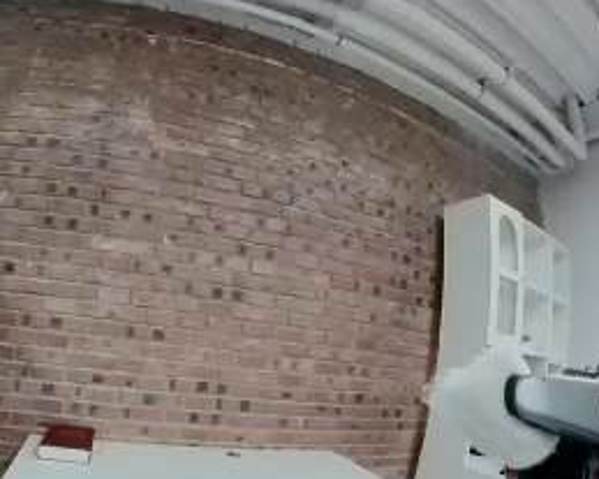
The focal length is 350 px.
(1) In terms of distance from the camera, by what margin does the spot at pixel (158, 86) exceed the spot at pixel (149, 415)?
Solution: Roughly 0.32 m
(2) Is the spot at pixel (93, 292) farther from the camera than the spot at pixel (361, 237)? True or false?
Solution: False
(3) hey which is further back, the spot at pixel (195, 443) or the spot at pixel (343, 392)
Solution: The spot at pixel (343, 392)
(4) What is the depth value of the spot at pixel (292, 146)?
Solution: Roughly 1.61 m
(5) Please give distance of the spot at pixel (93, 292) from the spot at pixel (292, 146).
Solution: Roughly 1.04 m
